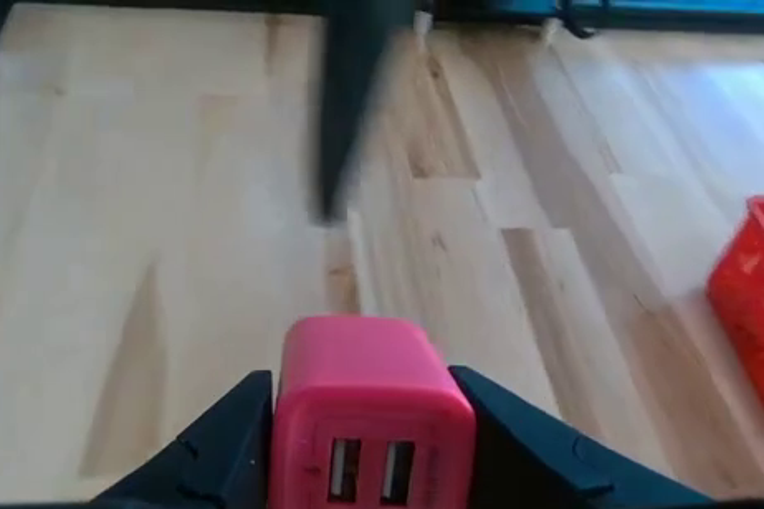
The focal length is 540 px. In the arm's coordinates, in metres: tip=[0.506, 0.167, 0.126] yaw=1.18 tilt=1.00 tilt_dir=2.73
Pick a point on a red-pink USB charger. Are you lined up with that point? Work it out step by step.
Red-pink USB charger: at (376, 438)
Spot straight below the gripper: (369, 386)
Error right in the picture: about -0.002 m
Error up in the picture: about -0.019 m
Picture right, in the arm's axes = (cos(yaw), sin(yaw)) = (cos(1.18), sin(1.18)) = (0.381, 0.925)
Picture up, in the arm's axes = (-sin(yaw), cos(yaw)) = (-0.925, 0.381)
Move = error right * picture right + error up * picture up = -0.002 * (0.381, 0.925) + (-0.019) * (-0.925, 0.381) = (0.017, -0.009) m
New position = tip + move = (0.506, 0.167) + (0.017, -0.009) = (0.523, 0.158) m
Length of the move = sqrt(0.017^2 + (-0.009)^2) = 0.019 m
Lined up (within 0.02 m)? 0.019 < 0.02, so yes
